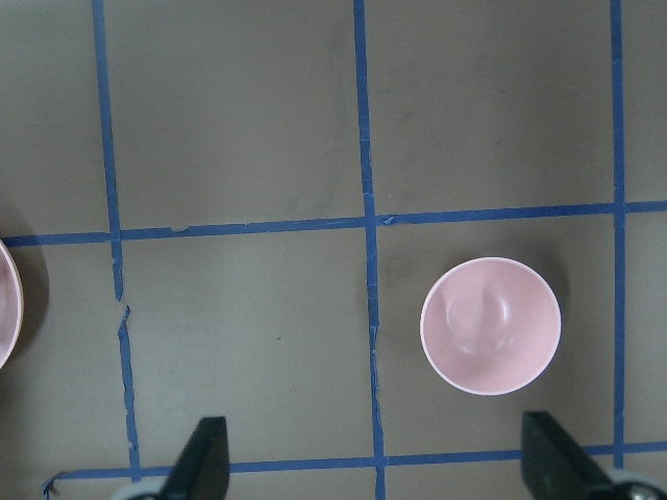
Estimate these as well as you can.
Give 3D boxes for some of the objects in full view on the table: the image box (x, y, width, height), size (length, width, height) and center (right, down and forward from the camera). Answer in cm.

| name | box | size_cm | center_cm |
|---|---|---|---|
| pink bowl | [420, 257, 141, 138] | [11.7, 10.7, 5.1] | [13.8, 6.8, 43.8] |

